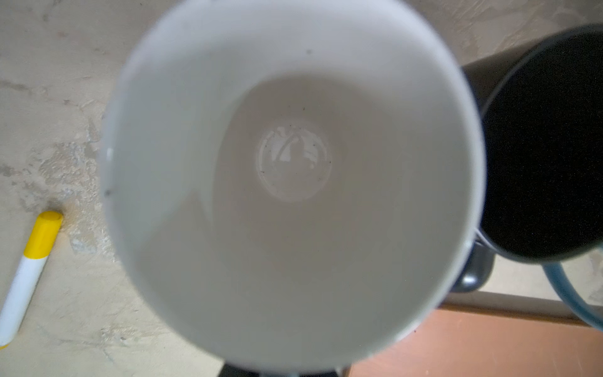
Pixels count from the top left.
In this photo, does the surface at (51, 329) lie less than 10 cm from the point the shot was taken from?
No.

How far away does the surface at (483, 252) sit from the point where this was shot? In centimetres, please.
10.3

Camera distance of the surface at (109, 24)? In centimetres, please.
15.0

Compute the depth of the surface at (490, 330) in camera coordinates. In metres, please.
0.207

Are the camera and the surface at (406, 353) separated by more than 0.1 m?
Yes.

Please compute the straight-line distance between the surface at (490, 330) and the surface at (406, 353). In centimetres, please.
8.4

